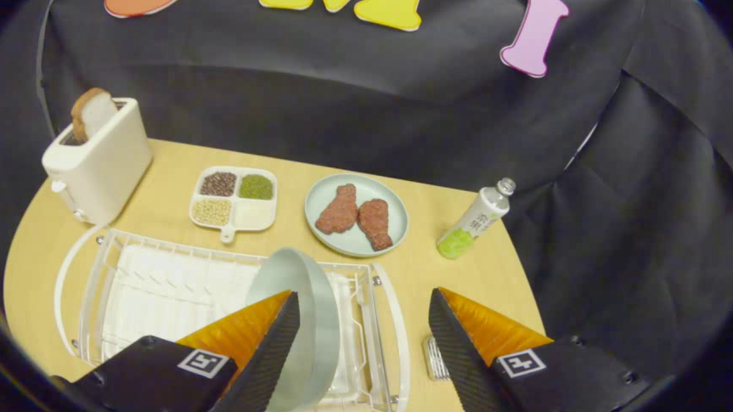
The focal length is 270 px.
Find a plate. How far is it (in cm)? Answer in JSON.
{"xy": [348, 242], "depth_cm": 48.3}
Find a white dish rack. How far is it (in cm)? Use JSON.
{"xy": [167, 286], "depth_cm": 29.8}
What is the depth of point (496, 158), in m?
0.764
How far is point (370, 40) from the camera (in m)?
0.497
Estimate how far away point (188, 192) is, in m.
0.459
